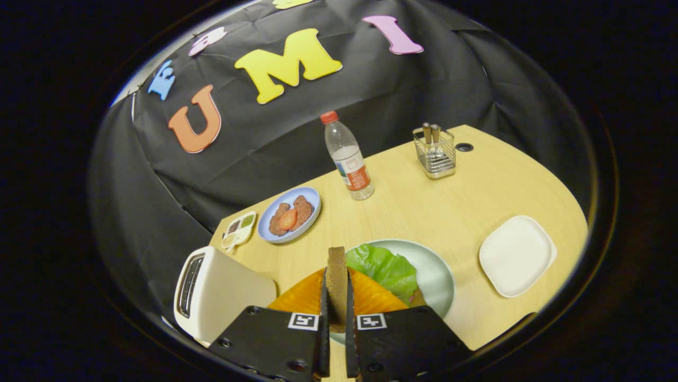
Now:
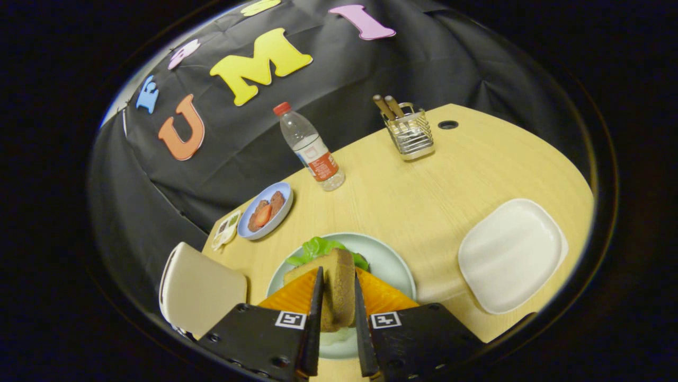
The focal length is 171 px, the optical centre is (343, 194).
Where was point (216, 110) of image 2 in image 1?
[236, 105]
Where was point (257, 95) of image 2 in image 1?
[282, 95]
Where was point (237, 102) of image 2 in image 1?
[260, 99]
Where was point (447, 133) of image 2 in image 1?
[464, 155]
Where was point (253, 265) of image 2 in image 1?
[279, 269]
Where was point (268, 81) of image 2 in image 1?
[295, 83]
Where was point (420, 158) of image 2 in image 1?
[444, 177]
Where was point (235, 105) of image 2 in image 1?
[258, 103]
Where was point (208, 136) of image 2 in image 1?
[224, 130]
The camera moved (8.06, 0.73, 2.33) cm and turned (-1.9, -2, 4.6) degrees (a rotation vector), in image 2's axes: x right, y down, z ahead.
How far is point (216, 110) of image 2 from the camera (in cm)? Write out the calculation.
Match in image 1: (236, 105)
Lens distortion: too large to triangulate
Estimated depth: about 45.6 cm
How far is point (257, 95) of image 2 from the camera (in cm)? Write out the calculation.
Match in image 1: (282, 95)
Lens distortion: too large to triangulate
Estimated depth: about 47.2 cm
